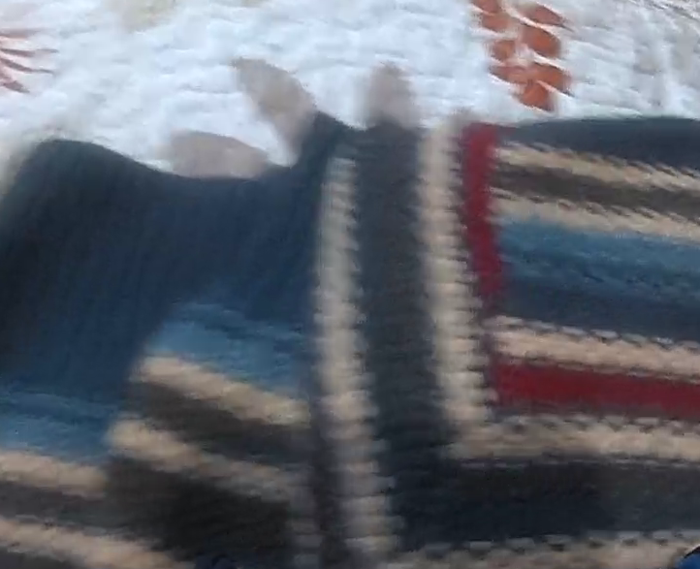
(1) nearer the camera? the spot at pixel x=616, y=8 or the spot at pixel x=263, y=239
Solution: the spot at pixel x=263, y=239
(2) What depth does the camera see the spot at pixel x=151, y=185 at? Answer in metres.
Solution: 0.183m
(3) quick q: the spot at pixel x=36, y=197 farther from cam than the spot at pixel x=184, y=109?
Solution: nope
